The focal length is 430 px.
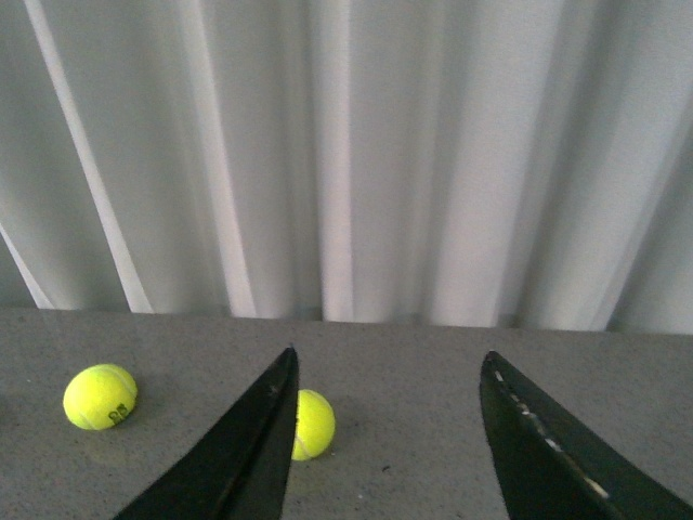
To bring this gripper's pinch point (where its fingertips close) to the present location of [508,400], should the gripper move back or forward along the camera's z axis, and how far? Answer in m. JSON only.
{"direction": "back", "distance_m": 0.018}

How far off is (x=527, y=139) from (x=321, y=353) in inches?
14.38

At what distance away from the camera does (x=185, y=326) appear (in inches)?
24.76

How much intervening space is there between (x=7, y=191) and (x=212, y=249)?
262 mm

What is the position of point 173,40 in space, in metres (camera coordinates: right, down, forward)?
(-0.187, -0.243, 0.462)

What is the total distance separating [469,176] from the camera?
51.1cm

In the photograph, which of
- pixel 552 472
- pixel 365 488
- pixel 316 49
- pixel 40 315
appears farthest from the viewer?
pixel 40 315

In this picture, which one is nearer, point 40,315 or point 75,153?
point 75,153

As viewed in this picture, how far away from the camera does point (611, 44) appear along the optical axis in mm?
447

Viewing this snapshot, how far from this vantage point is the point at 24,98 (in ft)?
1.664

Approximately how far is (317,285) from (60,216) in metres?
0.372

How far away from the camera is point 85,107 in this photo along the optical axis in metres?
0.468

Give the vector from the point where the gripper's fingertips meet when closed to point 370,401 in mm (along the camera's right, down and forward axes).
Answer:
(21, 139, 411)

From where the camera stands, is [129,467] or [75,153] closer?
[129,467]

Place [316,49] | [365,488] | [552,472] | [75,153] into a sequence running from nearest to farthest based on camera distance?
[552,472], [365,488], [316,49], [75,153]

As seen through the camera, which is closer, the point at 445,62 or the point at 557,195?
the point at 445,62

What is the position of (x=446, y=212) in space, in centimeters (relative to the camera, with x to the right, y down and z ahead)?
(12.8, -6.7, 55.4)

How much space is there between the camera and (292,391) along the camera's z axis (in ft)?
0.307

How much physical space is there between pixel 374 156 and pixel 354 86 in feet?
0.275

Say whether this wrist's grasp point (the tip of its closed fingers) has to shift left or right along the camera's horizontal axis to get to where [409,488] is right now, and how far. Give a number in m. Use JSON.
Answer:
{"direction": "right", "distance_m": 0.054}

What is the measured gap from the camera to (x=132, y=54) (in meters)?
0.470

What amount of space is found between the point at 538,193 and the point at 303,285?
0.344 metres

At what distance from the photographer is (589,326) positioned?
0.620 metres

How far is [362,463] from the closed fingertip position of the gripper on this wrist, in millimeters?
386

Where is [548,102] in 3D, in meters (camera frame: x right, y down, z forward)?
(0.217, -0.176, 0.461)

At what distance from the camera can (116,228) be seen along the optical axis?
0.556 meters

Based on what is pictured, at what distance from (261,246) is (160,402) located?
226 mm
